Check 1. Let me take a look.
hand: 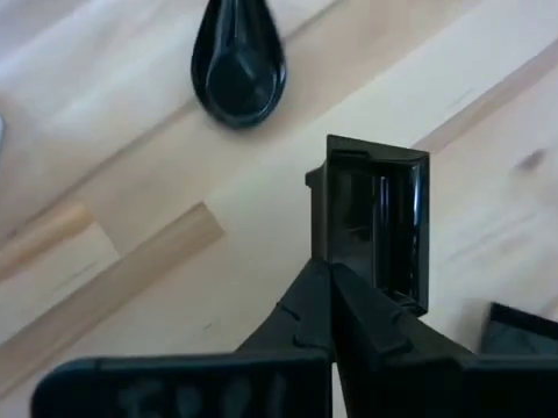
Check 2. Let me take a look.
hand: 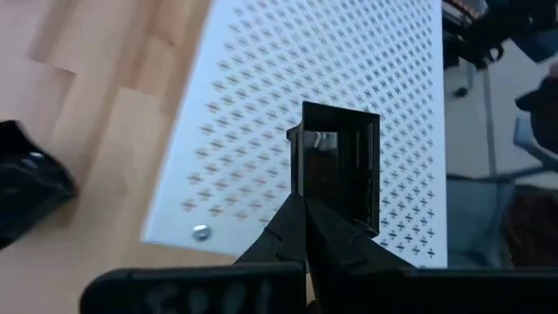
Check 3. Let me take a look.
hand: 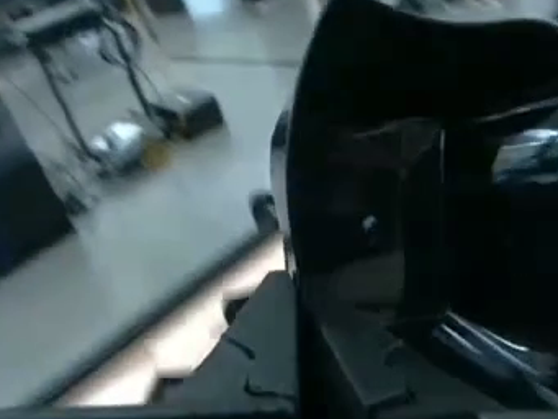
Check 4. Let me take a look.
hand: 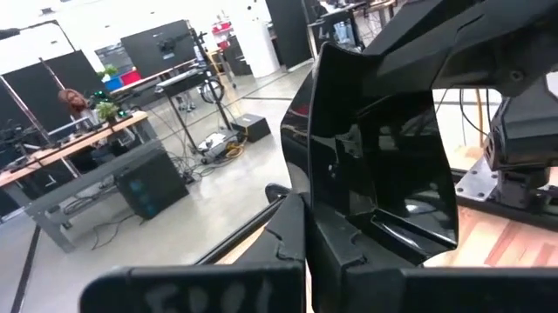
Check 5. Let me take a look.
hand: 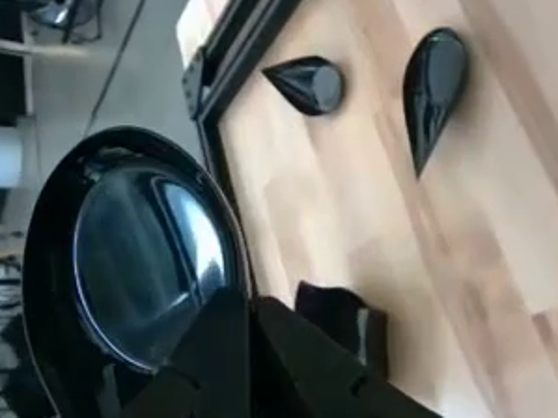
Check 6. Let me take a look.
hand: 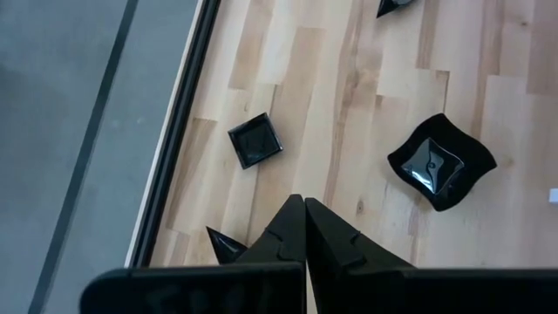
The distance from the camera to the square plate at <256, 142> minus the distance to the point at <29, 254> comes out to -110 cm.
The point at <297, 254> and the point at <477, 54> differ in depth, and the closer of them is the point at <297, 254>.
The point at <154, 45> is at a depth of 155 cm.
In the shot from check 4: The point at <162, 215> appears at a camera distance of 263 cm.
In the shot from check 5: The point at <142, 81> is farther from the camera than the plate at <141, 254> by 316 cm.
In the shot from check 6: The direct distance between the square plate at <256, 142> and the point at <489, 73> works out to 32 cm.
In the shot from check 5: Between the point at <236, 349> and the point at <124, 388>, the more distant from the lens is the point at <124, 388>.
